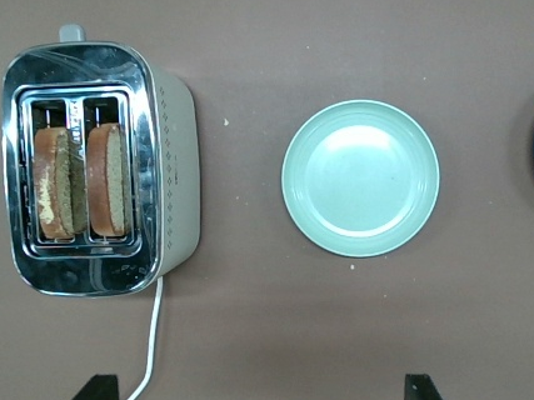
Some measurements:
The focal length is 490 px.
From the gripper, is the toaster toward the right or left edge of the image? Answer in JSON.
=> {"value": "left"}
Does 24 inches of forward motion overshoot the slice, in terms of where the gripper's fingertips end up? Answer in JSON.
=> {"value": true}
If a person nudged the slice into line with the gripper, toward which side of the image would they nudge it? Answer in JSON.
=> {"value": "right"}
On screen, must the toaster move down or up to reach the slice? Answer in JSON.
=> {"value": "down"}
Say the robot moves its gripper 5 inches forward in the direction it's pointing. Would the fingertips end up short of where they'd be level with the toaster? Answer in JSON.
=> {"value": true}
